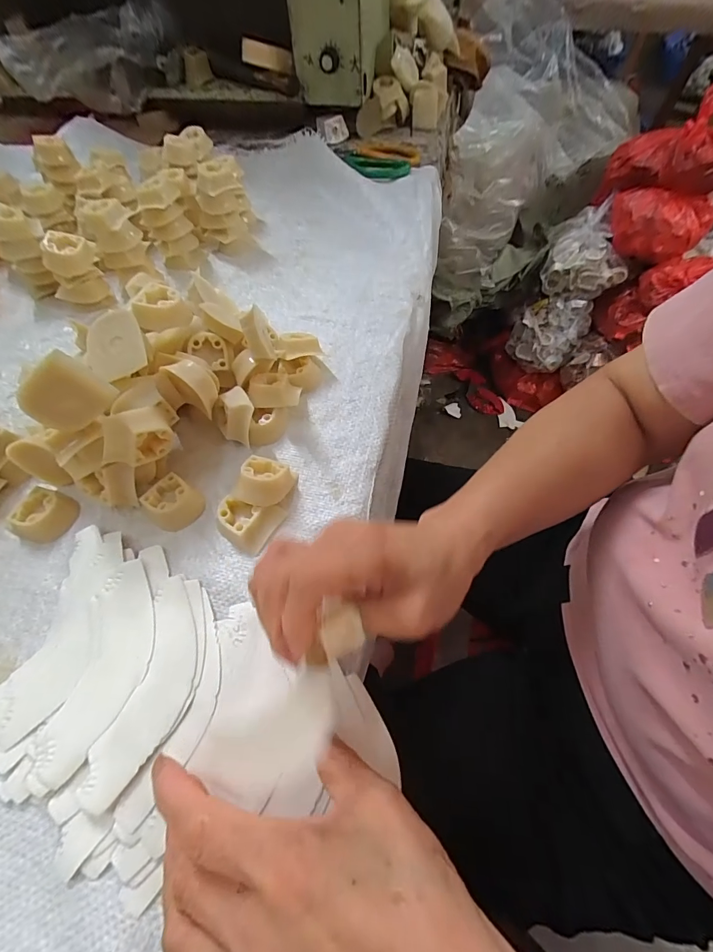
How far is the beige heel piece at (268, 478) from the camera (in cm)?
29.3
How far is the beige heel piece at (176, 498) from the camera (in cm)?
29.6
